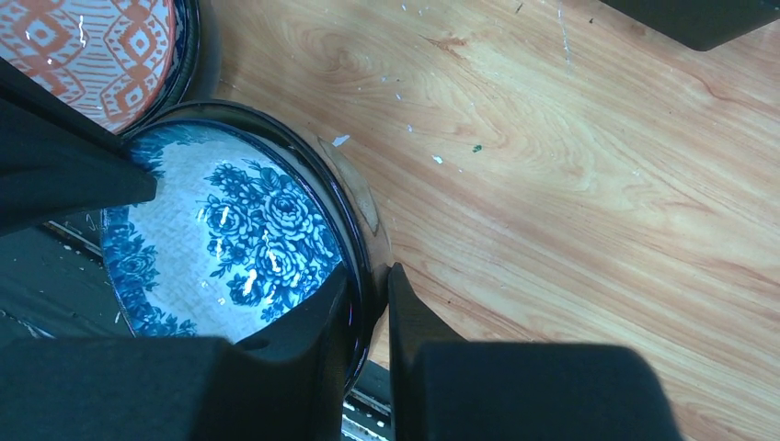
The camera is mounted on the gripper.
camera-to-blue floral bowl at <223, 252> distance ... 17.9 cm
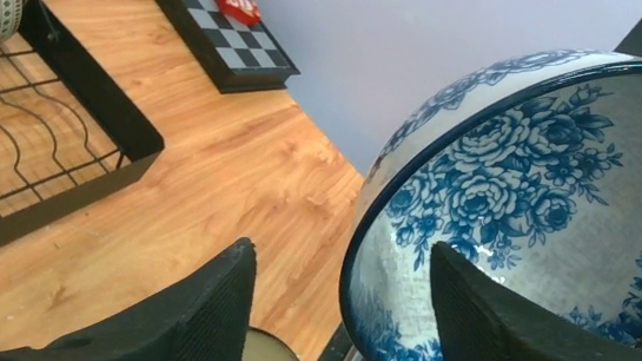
camera-to-blue floral bowl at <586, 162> distance ... 16.9 cm
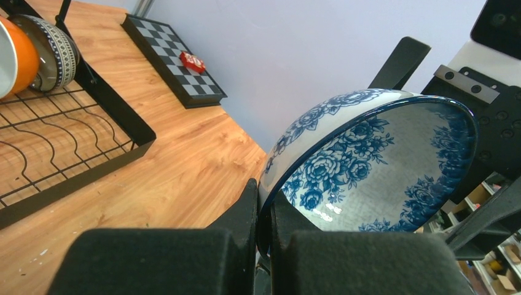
camera-to-dish rack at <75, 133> distance ... 42.9 cm
